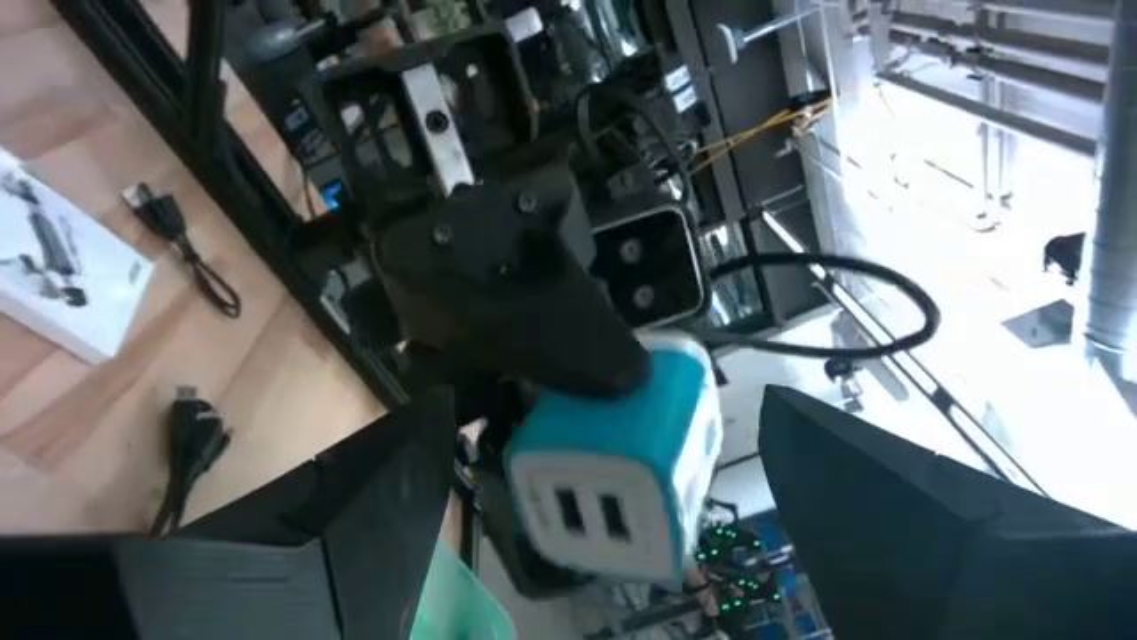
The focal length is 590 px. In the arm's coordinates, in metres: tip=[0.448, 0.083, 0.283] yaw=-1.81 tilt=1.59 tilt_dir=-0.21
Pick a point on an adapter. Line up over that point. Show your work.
Adapter: pixel (620, 466)
Going straight down, the gripper lands at: (623, 418)
Offset right in the picture ~ 0.000 m
Offset up in the picture ~ -0.016 m
Picture right, in the arm's axes = (cos(yaw), sin(yaw)) = (cos(-1.81), sin(-1.81)) = (-0.237, -0.972)
Picture up, in the arm's axes = (-sin(yaw), cos(yaw)) = (0.972, -0.237)
Move = offset right * picture right + offset up * picture up = 0.000 * (-0.237, -0.972) + (-0.016) * (0.972, -0.237) = (-0.016, 0.004) m
New position = tip + move = (0.448, 0.083) + (-0.016, 0.004) = (0.432, 0.087) m
Length of the move = sqrt((-0.016)**2 + 0.004**2) = 0.016 m
Lined up to begin with (within 0.02 m)? 0.016 < 0.02, so yes
